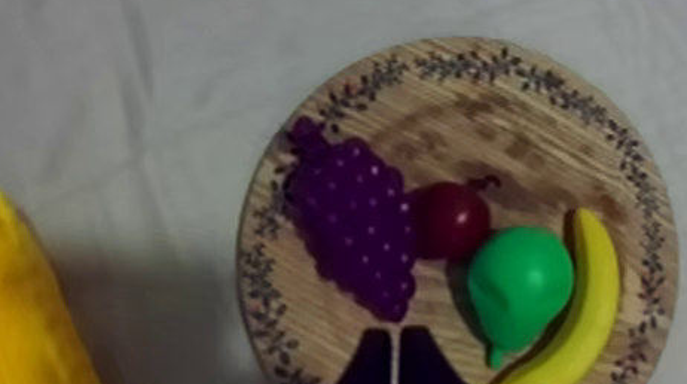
Question: please estimate depth for the grey-white cloth seen at (x=104, y=61)
(in centimeters) Use a full sentence.
Answer: The grey-white cloth seen at (x=104, y=61) sits 40.4cm from the camera.

Question: depth from camera for the green toy pear seen at (x=521, y=285)
(in centimeters) Use a full sentence.
Answer: The camera is separated from the green toy pear seen at (x=521, y=285) by 33.3cm.

Question: What's the camera depth reading for the yellow toy banana seen at (x=580, y=322)? (in centimeters) Use a full sentence.
Answer: The yellow toy banana seen at (x=580, y=322) has a depth from the camera of 35.7cm.

